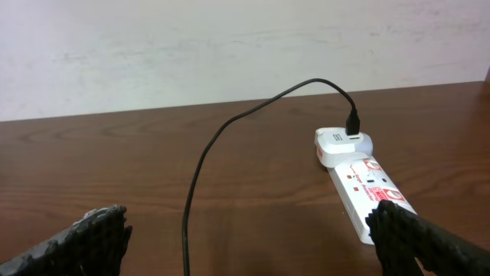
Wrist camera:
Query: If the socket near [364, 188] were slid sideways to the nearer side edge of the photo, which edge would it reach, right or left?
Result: Right.
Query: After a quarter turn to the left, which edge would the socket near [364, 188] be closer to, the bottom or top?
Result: Top.
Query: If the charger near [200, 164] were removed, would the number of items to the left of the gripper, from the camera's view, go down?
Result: Yes.
